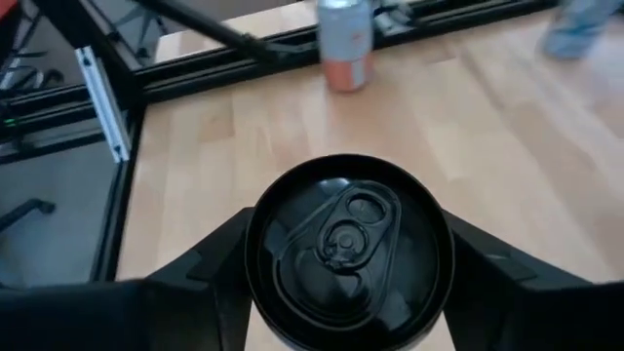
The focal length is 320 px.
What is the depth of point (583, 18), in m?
0.374
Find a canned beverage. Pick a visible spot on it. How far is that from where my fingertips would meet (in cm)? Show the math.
Where the fingertips would meet: at (342, 230), depth ≈ 10.9 cm
Canned beverage: at (345, 15), depth ≈ 35.4 cm
Ahead = object depth - fingertip depth = 35.4 - 10.9 = 24.5 cm
Right of the fingertips ≈ 2.7 cm
Down from the fingertips ≈ -19.9 cm
Straight-line distance = √(ahead² + right² + down²) = √(24.5² + 2.7² + (-19.9)²) = 31.7 cm
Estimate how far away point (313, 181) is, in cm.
9.7
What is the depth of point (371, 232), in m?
0.086
